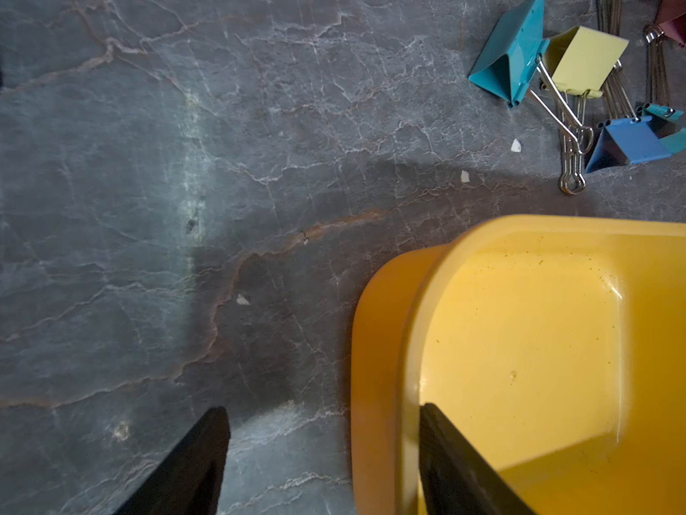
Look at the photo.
Q1. How far back from the lens is the point at (454,222)?
A1. 17.7 centimetres

Q2. quick check: the point at (619,483) or the point at (291,21) closer to cam?
A2. the point at (291,21)

Q3. From the camera, how far is the point at (157,252)?
A3. 11.5 centimetres

Q4. What is the depth value of the point at (333,420)?
A4. 14.4 centimetres

Q5. How far is the point at (558,152) from me, looking through this camera?
A5. 21.5 centimetres

